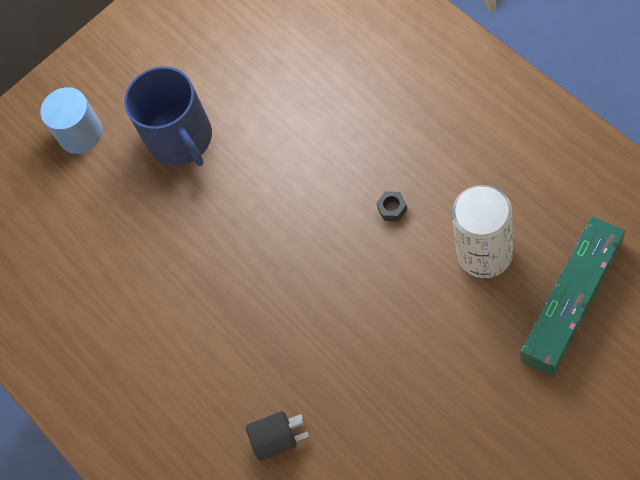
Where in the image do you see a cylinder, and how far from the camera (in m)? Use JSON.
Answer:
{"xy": [71, 120], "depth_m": 1.566}

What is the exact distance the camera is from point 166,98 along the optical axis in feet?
5.253

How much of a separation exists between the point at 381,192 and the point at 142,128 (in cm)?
30.2

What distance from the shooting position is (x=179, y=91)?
1586mm

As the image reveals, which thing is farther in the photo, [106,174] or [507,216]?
[106,174]

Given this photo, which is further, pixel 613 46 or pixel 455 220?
pixel 613 46

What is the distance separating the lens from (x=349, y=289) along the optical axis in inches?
58.60

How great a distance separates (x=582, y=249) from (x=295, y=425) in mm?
384

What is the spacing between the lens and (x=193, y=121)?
1.532m

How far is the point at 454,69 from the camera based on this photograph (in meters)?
1.590

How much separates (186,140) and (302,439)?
38.7 cm

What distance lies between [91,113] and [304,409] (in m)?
0.475

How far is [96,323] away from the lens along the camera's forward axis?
1.520m

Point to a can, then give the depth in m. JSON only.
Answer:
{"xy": [483, 231], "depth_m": 1.360}

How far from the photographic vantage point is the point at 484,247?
1.382 metres

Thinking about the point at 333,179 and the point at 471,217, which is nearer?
the point at 471,217

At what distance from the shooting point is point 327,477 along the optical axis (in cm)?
140.0

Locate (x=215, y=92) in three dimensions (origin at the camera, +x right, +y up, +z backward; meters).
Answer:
(-0.137, 0.193, -1.629)

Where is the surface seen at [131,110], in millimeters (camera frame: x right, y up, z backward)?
(-234, 161, -1545)
